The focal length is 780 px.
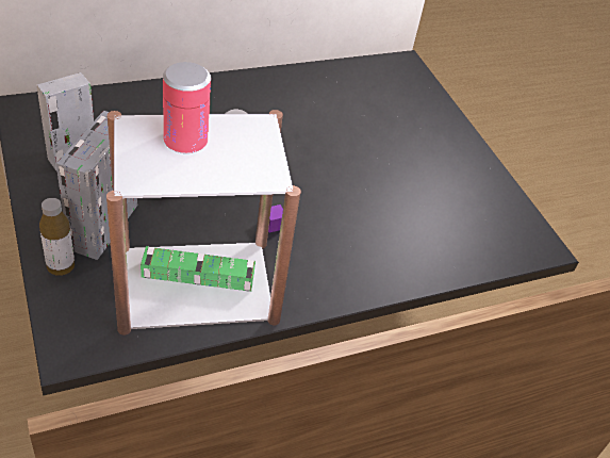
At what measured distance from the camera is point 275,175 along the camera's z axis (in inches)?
45.28

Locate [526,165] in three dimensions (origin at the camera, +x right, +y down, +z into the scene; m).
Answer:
(0.781, -0.224, 2.748)

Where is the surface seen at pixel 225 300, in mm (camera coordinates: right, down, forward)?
(-139, 125, 1362)

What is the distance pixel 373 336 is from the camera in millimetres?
965

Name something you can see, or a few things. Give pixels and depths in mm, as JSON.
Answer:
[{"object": "bottle", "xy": [56, 238], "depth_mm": 1297}, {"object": "box", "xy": [64, 113], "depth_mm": 1462}, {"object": "can", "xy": [185, 107], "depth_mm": 1092}]

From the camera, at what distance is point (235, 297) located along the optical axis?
1.369 metres

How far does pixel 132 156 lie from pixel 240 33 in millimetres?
765

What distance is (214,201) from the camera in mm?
1535

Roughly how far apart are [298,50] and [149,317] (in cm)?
87.0

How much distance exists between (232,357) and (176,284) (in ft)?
2.341

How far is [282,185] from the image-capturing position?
113.6cm

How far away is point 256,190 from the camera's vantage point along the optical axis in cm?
112.3

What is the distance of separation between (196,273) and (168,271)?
1.90 inches

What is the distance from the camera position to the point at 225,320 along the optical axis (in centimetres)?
133.3

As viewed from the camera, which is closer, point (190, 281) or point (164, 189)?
point (164, 189)

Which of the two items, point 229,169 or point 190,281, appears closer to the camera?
point 229,169

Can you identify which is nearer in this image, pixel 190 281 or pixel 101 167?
pixel 101 167

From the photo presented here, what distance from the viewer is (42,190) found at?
4.924 feet
